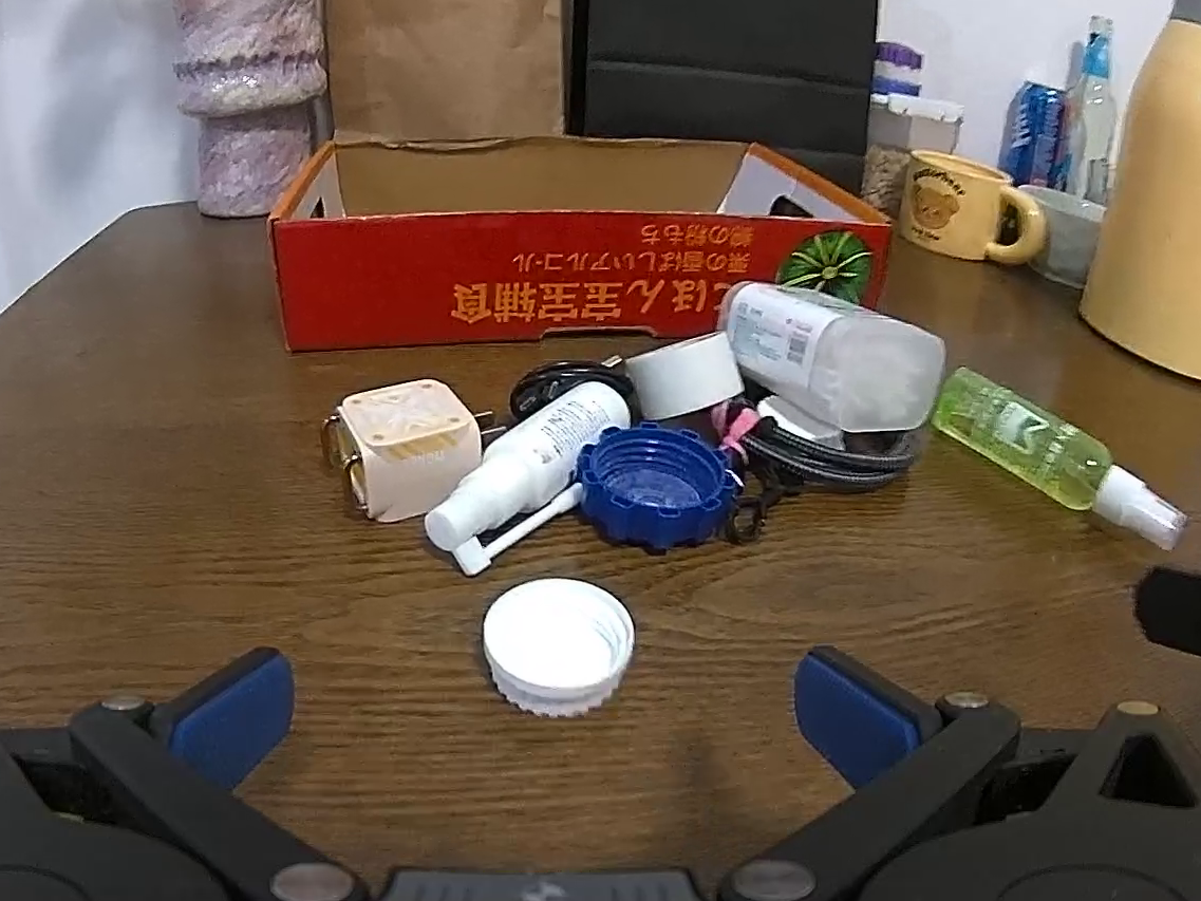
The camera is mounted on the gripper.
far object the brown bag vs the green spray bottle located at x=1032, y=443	brown bag
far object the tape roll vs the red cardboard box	red cardboard box
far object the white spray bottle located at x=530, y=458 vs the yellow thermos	yellow thermos
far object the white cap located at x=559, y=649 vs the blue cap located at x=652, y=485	blue cap
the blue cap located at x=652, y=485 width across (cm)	5.5
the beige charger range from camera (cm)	26.1
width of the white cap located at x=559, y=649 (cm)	4.1
